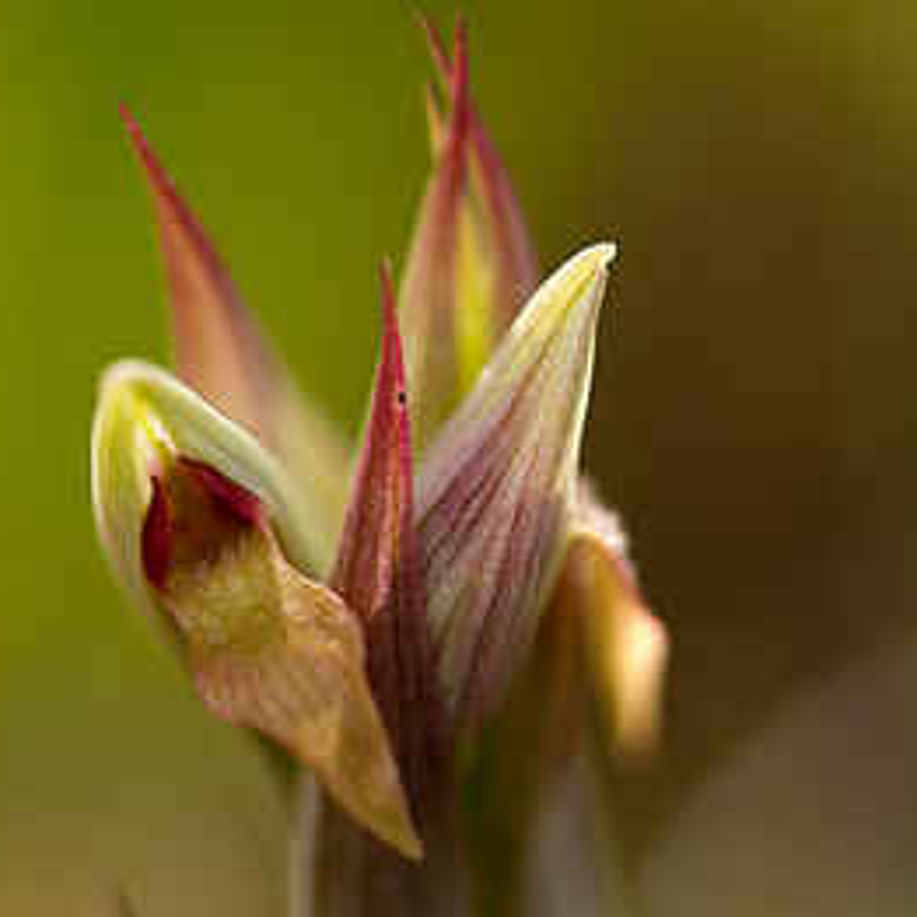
How far is the serapias parviflora flower at pixel (x=393, y=523) from where the picture was taken? -> Approx. 0.123 m
Could you tell me how long the pointed sepal at pixel (x=393, y=579) is in the real world? -> Approx. 0.021 m
Estimate how far from the lens the pointed sepal at pixel (x=393, y=579) is. -> Approx. 0.124 m
